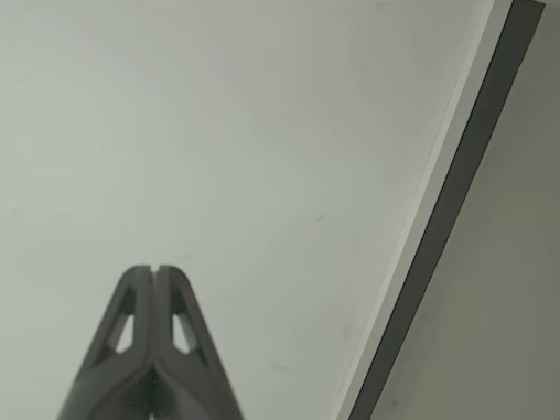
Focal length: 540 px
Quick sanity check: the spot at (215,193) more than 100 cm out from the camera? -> No
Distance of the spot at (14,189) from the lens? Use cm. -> Approx. 63.6 cm
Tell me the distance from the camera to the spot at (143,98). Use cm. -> Approx. 63.0 cm
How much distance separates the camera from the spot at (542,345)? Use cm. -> Approx. 67.2 cm
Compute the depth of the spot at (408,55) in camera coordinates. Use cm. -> Approx. 69.6 cm
